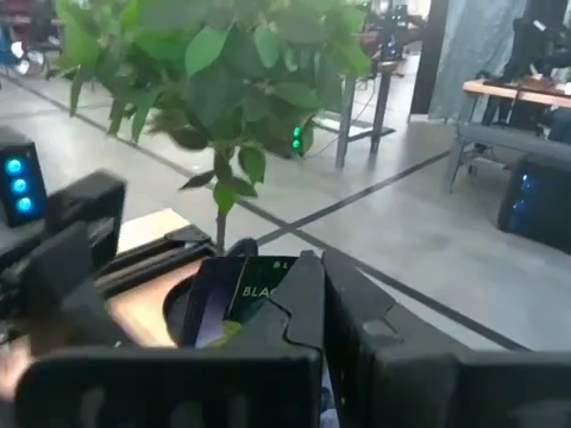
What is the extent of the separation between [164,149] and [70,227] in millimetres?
3483

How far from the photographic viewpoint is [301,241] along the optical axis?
7.778 ft

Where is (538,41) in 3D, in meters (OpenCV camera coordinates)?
(1.750, -1.198, 2.681)

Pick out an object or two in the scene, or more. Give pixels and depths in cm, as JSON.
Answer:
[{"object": "dark tea sachet", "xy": [238, 297], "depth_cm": 11.2}]

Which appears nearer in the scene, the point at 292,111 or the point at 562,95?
the point at 292,111

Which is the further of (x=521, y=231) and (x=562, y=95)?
(x=521, y=231)

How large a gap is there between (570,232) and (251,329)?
301.8 centimetres

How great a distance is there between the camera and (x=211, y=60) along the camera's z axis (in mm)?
230

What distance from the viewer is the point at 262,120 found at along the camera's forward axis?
10.89 inches

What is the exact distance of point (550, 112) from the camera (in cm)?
272.1

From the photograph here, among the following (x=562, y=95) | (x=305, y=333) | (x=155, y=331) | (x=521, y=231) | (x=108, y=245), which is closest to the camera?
(x=305, y=333)

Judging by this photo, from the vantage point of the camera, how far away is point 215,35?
23.4cm

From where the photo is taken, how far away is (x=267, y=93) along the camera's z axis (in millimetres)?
265

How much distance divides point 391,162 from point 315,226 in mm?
1477

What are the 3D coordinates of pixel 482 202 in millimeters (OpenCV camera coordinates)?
(1560, -90, 3082)

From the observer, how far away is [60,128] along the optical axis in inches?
142.69

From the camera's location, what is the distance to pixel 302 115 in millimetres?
285

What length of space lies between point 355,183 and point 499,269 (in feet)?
4.14
